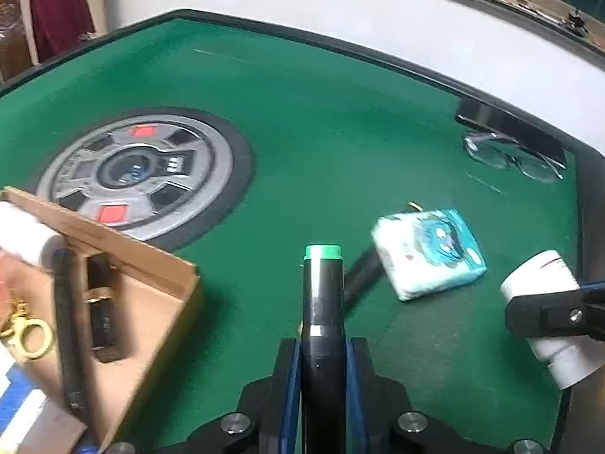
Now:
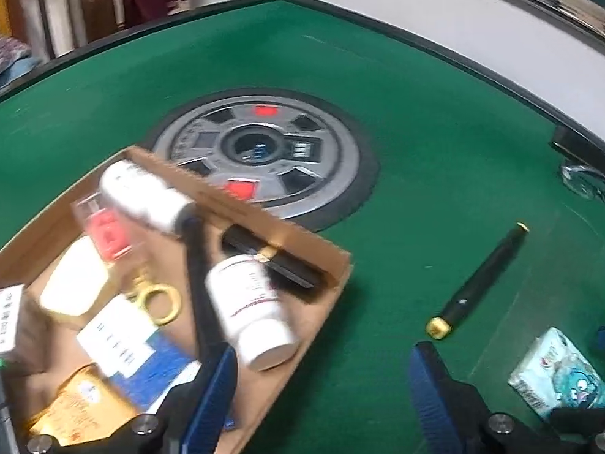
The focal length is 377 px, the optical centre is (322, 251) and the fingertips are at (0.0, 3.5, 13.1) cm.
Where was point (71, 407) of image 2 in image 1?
out of view
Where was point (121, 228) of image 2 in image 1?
out of view
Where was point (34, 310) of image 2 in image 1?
out of view
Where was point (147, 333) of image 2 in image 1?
[4, 366]
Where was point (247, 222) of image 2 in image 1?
[108, 247]
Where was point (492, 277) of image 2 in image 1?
[379, 264]
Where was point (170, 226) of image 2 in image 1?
[39, 261]
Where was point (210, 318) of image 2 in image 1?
[73, 347]
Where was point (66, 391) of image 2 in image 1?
out of view
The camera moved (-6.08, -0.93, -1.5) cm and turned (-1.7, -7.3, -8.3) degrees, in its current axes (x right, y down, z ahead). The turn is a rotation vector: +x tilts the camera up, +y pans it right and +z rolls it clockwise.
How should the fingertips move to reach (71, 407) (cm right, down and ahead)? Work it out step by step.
Match in image 1: out of view, so can't triangulate
Depth ≈ 14.7 cm
Right of the camera ≈ -12.6 cm
Down from the camera ≈ 7.9 cm
Offset = (right, down, depth) - fingertips = (-12.6, 7.9, 14.7) - (0.0, 3.5, 13.1) = (-12.6, 4.4, 1.6) cm
Between the fingers? no
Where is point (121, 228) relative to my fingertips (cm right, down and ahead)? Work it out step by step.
Match in image 1: out of view, so can't triangulate
Depth ≈ 22.1 cm
Right of the camera ≈ -13.1 cm
Down from the camera ≈ -1.5 cm
Offset = (right, down, depth) - fingertips = (-13.1, -1.5, 22.1) - (0.0, 3.5, 13.1) = (-13.1, -5.0, 9.0) cm
Between the fingers? no
